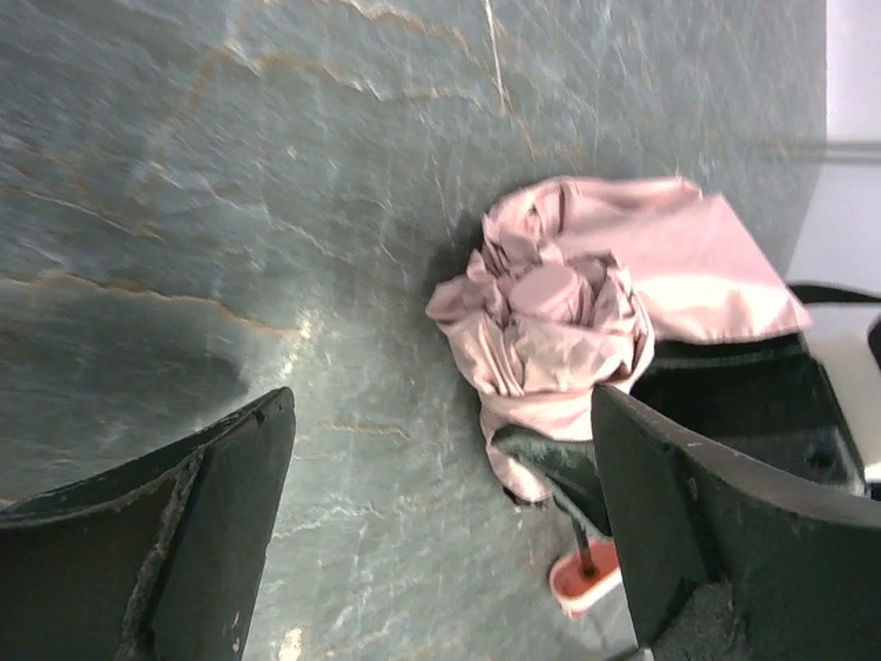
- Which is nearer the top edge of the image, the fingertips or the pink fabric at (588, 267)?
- The pink fabric at (588, 267).
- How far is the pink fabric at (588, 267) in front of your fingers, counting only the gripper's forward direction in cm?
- 4.9 centimeters.
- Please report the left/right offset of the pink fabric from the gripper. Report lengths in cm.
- 4.8 centimeters right.
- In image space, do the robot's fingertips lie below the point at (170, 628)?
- No.
